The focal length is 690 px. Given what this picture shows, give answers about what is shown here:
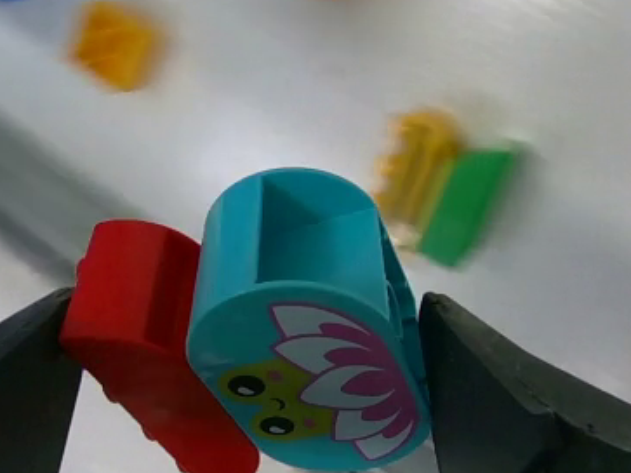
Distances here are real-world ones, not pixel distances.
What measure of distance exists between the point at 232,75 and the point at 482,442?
0.23 metres

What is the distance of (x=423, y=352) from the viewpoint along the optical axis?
14.1 centimetres

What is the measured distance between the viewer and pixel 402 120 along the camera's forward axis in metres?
0.25

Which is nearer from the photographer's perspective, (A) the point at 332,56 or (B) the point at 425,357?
(B) the point at 425,357

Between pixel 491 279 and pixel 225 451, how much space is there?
160 millimetres

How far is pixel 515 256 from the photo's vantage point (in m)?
0.27

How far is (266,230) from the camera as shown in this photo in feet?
0.44

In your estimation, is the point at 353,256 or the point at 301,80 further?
the point at 301,80

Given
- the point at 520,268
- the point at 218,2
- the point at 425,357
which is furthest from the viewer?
the point at 218,2

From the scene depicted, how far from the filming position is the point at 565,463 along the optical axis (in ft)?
0.25

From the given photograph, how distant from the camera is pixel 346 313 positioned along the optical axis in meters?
0.12

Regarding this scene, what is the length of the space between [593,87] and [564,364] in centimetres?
10.7

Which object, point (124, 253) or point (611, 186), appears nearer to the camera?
point (124, 253)

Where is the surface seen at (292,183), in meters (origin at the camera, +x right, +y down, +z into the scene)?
(-0.005, -0.010, 0.133)

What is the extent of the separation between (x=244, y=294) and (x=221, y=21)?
21.8cm

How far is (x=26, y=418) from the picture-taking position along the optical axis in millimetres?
110

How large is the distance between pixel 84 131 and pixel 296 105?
12.3 centimetres

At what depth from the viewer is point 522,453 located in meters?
0.09

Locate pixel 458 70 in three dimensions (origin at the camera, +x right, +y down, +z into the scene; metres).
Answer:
(0.054, -0.064, 0.264)

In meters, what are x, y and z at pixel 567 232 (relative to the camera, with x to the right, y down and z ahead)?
(0.095, -0.002, 0.262)

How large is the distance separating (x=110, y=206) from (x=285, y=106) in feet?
0.39

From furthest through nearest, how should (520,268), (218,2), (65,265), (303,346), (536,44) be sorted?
(65,265), (218,2), (520,268), (536,44), (303,346)

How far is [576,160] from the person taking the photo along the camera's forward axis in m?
0.25
